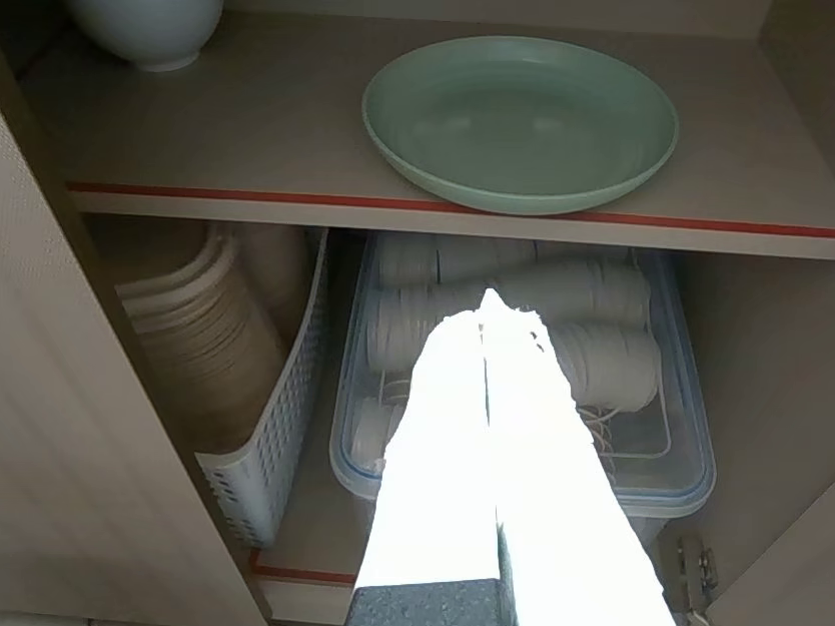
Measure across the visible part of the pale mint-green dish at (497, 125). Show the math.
Physical size ~ 20.3 cm
Edge pixels: (365, 125), (677, 125)
Size in pixels = 677 - 365 = 312 px
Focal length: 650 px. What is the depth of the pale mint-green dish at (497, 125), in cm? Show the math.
Distance = focal length * physical size / size in pixels = 650 * 20.3 / 312 = 42.3 cm
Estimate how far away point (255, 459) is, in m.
0.557
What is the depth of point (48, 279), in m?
0.282
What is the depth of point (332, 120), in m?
0.439
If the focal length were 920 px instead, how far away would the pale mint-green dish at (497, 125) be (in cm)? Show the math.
Distance = focal length * physical size / size in pixels = 920 * 20.3 / 312 = 59.9 cm
